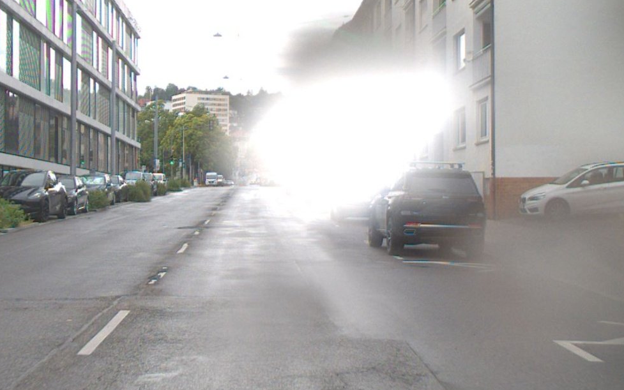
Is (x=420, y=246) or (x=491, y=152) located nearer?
(x=420, y=246)

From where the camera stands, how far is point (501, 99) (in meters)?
33.1

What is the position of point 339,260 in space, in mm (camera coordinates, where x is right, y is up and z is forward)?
(540, -1248, 20829)

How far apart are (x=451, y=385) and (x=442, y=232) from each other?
40.8 feet

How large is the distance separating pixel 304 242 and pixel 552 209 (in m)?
9.00

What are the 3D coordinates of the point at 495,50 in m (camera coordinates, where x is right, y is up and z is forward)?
(5.82, 4.39, 33.07)

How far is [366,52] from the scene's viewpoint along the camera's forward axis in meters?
67.1

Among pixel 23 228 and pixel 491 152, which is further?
pixel 491 152

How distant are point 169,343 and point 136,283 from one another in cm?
557

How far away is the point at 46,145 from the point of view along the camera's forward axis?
192ft

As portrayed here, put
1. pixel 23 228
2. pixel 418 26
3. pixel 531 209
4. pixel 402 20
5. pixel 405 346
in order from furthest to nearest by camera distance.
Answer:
pixel 402 20 > pixel 418 26 > pixel 531 209 > pixel 23 228 > pixel 405 346

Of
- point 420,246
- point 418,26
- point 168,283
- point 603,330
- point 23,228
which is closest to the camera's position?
point 603,330

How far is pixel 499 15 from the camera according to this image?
33.1m

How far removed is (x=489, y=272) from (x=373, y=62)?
47.7m

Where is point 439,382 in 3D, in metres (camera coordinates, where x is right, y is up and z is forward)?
(1.04, -1.46, 8.55)

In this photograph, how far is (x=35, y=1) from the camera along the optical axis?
182 ft

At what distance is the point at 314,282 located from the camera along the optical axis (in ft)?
53.5

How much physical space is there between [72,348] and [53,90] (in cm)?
5214

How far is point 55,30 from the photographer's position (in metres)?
61.0

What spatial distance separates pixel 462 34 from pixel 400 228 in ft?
62.9

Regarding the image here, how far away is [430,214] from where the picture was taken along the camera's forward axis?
68.7 ft

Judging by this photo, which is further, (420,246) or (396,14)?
(396,14)

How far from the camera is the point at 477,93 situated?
35.9m
